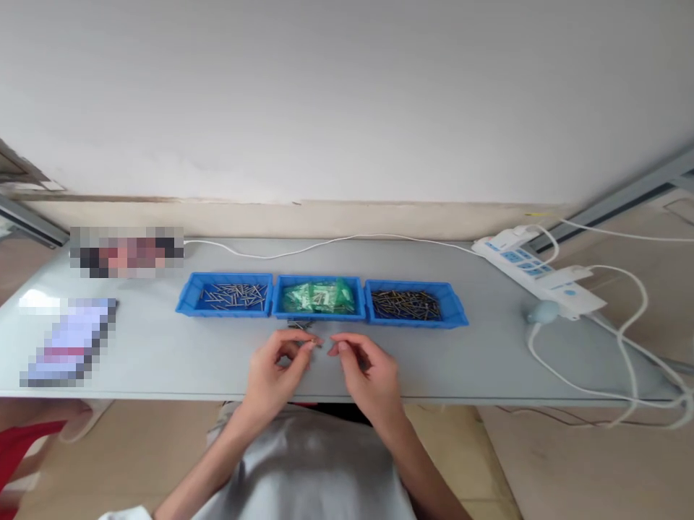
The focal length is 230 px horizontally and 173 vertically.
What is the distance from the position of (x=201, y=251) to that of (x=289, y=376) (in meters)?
0.368

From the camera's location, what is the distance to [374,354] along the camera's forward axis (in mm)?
301

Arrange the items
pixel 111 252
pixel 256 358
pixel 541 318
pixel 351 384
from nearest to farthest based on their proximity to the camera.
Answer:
pixel 256 358, pixel 351 384, pixel 111 252, pixel 541 318

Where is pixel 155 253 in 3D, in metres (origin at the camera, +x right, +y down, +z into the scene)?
(-0.369, -0.016, 0.372)

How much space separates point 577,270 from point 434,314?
25.8 centimetres

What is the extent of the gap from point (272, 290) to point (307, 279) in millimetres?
69

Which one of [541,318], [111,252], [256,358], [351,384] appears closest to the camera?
[256,358]

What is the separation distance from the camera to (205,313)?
341mm

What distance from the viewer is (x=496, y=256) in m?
0.559

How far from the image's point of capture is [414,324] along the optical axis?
15.64 inches

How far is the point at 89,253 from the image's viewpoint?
30.3cm

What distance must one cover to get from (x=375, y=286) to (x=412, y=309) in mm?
82

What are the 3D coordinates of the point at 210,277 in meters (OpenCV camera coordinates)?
(-0.252, 0.044, 0.377)

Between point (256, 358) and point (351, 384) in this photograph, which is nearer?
point (256, 358)

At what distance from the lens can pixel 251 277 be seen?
39.7 centimetres

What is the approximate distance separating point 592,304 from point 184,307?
2.323ft

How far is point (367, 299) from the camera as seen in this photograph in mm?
383

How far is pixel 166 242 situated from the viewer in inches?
15.09

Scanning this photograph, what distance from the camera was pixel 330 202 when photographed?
0.439m

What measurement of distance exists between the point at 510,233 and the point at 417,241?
0.170 metres

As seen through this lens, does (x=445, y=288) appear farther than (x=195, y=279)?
Yes

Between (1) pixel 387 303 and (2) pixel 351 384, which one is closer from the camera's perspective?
(2) pixel 351 384

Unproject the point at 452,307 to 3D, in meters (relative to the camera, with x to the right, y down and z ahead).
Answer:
(0.168, 0.105, 0.420)
